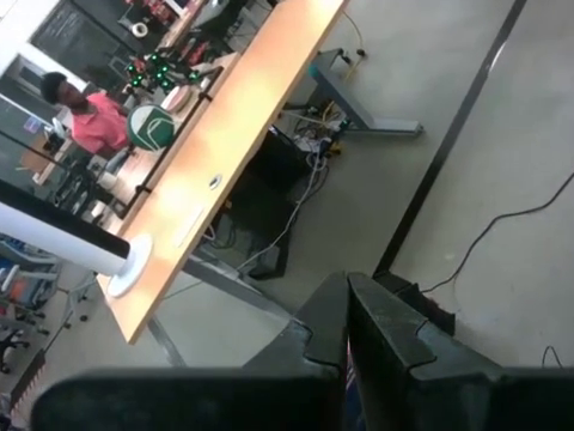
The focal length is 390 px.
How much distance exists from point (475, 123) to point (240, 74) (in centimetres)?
118.5

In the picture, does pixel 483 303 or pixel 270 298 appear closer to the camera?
pixel 483 303

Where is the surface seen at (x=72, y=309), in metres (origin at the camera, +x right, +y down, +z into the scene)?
(-2.233, 0.982, 4.162)

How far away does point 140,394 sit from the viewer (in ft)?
0.117

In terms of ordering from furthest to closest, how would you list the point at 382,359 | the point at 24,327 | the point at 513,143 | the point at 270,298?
1. the point at 24,327
2. the point at 270,298
3. the point at 513,143
4. the point at 382,359

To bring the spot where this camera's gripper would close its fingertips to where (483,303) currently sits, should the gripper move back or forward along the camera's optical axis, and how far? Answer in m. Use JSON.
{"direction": "forward", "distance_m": 1.239}

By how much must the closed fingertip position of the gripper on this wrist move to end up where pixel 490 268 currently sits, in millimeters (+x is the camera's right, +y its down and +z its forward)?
(743, 178, 1281)

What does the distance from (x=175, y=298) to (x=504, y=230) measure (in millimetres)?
2260

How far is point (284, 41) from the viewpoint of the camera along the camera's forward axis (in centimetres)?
182.5

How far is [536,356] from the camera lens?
3.787 ft

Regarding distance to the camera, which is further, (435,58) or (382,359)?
(435,58)

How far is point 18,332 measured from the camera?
4529 millimetres

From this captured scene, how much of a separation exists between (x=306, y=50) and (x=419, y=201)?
2.737ft

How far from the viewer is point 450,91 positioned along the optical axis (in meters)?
1.998

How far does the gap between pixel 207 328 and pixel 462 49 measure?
7.249ft

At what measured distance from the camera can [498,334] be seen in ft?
4.138

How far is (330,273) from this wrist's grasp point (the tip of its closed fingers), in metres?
1.860

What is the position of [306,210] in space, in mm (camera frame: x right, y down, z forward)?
(122, -32, 2325)

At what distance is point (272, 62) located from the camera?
5.853ft

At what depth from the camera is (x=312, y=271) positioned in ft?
6.663

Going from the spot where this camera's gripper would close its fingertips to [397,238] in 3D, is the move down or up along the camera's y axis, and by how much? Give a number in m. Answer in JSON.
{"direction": "down", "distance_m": 0.087}

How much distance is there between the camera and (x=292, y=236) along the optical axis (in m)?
2.299

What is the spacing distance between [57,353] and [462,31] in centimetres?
438.7

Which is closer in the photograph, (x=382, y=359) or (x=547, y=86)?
(x=382, y=359)

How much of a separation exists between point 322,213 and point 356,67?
4.008 ft

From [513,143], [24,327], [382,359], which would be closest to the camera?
[382,359]

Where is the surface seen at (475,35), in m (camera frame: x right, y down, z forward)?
(1.044, -0.997, 2.077)
